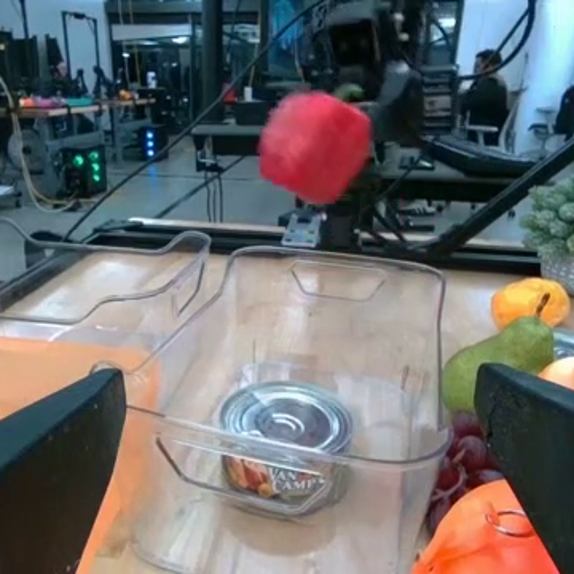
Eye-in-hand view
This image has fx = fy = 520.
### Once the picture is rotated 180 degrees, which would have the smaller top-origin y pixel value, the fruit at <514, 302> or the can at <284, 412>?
the can

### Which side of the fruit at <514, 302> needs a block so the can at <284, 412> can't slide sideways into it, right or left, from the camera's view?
left

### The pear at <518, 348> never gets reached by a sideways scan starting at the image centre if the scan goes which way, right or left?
left

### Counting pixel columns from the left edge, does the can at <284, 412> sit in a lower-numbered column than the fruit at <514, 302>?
yes

